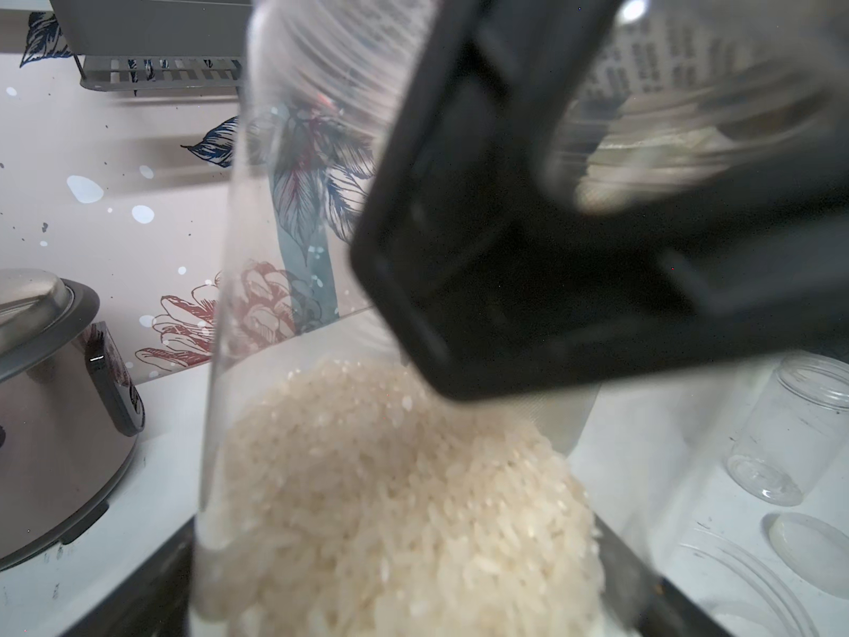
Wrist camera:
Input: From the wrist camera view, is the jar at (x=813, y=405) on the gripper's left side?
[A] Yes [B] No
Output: [B] No
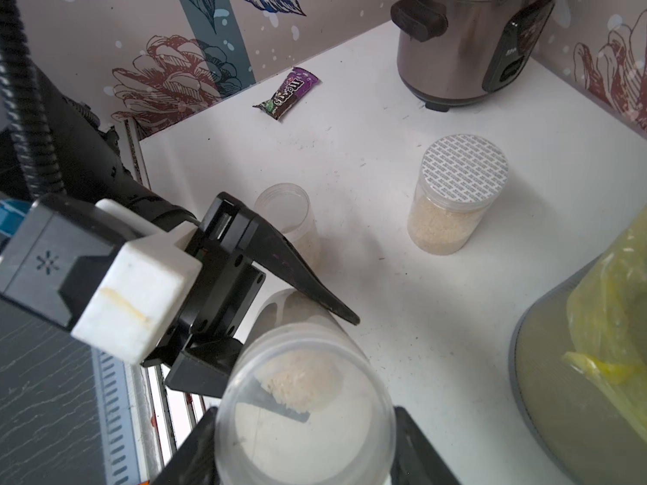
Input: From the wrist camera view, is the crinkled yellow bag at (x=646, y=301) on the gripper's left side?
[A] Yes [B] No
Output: [B] No
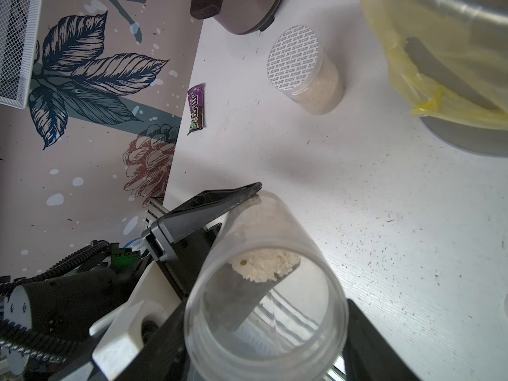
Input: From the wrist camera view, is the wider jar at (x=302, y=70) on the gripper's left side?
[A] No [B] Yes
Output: [A] No
